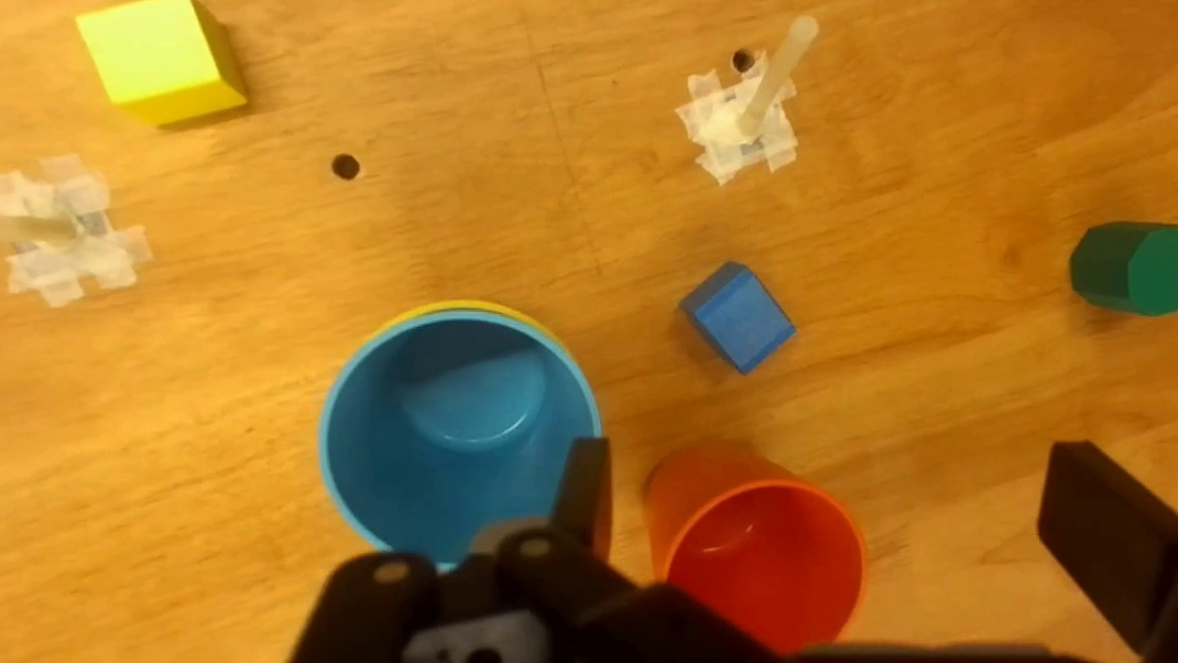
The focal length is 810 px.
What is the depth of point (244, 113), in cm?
29.0
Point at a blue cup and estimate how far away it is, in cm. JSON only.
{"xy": [461, 404], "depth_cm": 31.5}
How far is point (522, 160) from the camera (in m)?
0.314
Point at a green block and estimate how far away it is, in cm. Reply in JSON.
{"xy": [1136, 259], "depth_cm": 33.8}
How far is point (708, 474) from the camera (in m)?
0.301
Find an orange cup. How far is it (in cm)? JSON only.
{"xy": [754, 536], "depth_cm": 36.4}
